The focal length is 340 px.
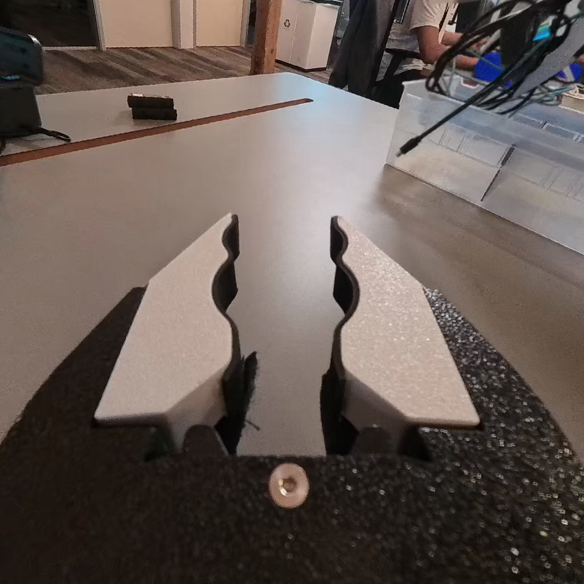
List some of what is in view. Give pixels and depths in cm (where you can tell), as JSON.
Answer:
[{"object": "clear plastic bin", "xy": [534, 181]}, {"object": "grey table", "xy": [153, 198], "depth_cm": 29.8}]

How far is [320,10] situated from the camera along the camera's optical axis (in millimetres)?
3563

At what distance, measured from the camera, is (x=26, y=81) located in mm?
317

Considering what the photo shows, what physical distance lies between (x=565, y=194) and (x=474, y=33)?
0.192 metres

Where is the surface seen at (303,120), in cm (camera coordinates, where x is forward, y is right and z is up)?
(52.7, 1.9, 29.0)

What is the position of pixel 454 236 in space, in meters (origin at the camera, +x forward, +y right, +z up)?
(0.345, 0.168, 0.061)

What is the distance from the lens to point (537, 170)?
0.345 metres

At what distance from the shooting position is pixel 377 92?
1924mm

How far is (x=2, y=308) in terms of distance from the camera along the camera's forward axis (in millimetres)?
196

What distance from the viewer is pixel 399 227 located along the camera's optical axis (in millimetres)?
340

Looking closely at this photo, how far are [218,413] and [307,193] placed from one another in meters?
0.311

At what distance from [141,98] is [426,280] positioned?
40.7cm

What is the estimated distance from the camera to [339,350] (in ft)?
0.257

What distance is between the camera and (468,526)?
0.051 metres

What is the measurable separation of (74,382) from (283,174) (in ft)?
1.138
